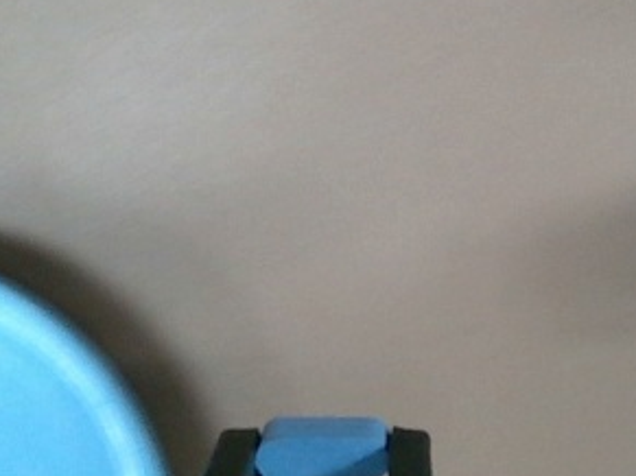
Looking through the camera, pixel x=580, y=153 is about 0.254 m away.
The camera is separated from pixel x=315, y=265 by 0.283 m.
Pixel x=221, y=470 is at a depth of 0.148 m.
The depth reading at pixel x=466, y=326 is 0.277 m.
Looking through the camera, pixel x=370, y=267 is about 0.279 m away.
